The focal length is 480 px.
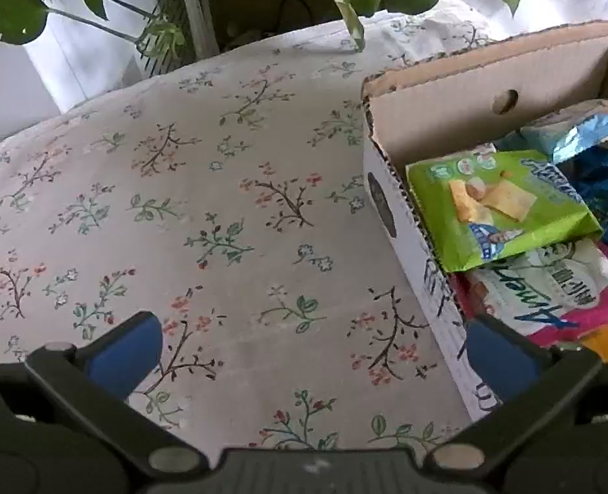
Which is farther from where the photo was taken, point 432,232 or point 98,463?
point 432,232

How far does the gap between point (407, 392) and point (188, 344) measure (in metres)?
0.120

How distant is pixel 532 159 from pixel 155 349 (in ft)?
0.655

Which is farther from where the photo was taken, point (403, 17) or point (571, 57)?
point (403, 17)

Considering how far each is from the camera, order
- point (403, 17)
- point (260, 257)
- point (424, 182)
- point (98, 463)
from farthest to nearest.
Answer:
point (403, 17) → point (260, 257) → point (424, 182) → point (98, 463)

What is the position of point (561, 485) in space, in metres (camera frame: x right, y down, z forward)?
(0.033, 0.032, 0.051)

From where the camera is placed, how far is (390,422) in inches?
8.96

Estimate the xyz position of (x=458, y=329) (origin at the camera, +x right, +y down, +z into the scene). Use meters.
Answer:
(0.063, 0.035, 0.191)

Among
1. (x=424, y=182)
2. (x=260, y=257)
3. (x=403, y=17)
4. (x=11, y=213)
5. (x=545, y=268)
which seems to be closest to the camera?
(x=545, y=268)

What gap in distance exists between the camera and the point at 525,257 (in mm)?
203

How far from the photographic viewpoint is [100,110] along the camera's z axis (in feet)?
1.264

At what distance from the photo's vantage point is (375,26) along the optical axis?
0.404 meters

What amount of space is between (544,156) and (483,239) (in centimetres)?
7.0

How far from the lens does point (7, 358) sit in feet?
0.861

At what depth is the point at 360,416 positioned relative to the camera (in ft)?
0.756

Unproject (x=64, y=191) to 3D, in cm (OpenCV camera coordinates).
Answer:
(-18.4, -3.9, 33.6)

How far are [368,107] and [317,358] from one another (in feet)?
0.430

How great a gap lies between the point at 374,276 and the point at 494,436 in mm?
204

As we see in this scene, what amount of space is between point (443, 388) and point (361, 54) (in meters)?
0.280

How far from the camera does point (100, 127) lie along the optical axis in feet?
1.225

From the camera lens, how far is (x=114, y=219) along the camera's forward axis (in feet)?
1.030

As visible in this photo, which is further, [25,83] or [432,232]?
[25,83]

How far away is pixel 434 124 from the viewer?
25.8cm
